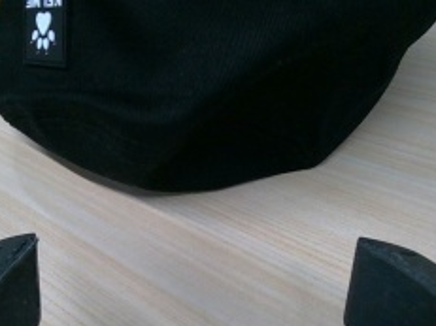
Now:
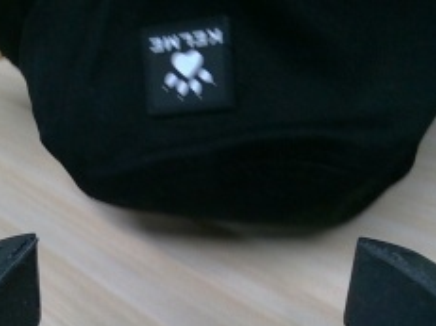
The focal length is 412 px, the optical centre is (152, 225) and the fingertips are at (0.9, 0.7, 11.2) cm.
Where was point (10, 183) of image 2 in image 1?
out of view
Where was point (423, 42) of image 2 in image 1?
out of view
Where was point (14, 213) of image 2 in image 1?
out of view
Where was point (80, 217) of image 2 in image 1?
[48, 167]
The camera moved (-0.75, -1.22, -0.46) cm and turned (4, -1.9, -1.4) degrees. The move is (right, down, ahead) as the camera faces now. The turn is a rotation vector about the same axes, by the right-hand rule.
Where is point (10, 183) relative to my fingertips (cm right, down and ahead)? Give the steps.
Same point in image 1: out of view, so can't triangulate
Estimated depth ≈ 24.0 cm
Right of the camera = (x - centre x) · depth / focal length = (10 - 152) · 24.0 / 412 = -8.3 cm
Down from the camera = (y - centre y) · depth / focal length = (183 - 225) · 24.0 / 412 = -2.4 cm
Offset = (right, down, depth) - fingertips = (-8.3, -2.4, 24.0) - (0.9, 0.7, 11.2) = (-9.2, -3.1, 12.8) cm
If I closed now, would that point be between the fingertips? no
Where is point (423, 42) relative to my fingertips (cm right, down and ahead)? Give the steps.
Same point in image 1: out of view, so can't triangulate
Estimated depth ≈ 13.9 cm
Right of the camera ≈ 9.3 cm
Down from the camera ≈ -6.3 cm
Offset = (right, down, depth) - fingertips = (9.3, -6.3, 13.9) - (0.9, 0.7, 11.2) = (8.4, -7.0, 2.7) cm
If I closed now, would that point be between the fingertips? no
